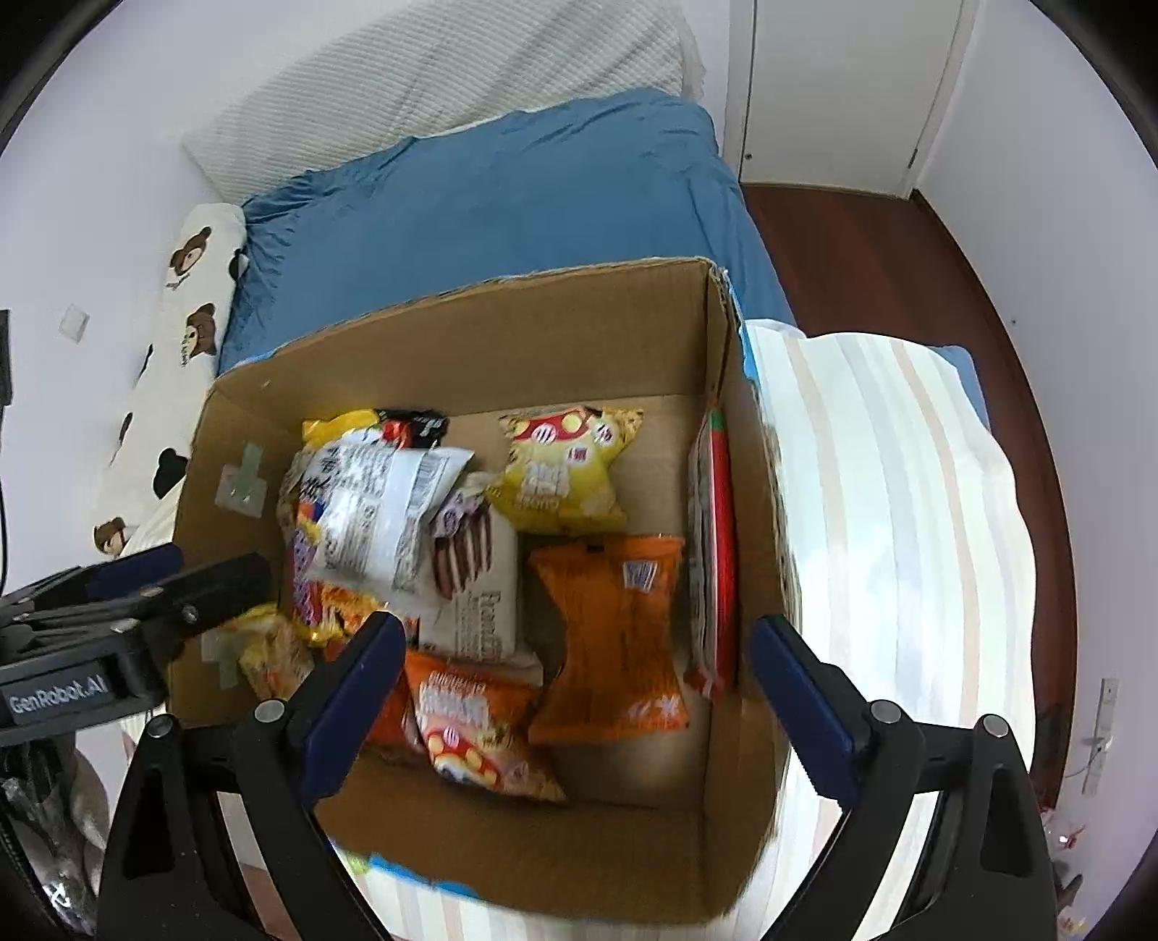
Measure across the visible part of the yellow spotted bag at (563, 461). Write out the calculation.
Actual size ≈ 6.6 cm
Edge pixels: (557, 533), (568, 406)
Size in the image = √((568 − 557)² + (533 − 406)²) = 127 px
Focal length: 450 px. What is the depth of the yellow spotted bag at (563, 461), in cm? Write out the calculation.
Distance = focal length × actual size ÷ size in the image = 450 × 6.6 ÷ 127 = 23.4 cm
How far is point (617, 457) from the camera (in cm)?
25.6
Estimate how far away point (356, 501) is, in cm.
25.8
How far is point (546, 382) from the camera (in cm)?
26.0
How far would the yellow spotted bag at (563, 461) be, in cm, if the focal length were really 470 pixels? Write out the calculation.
Distance = focal length × actual size ÷ size in the image = 470 × 6.6 ÷ 127 = 24.4 cm
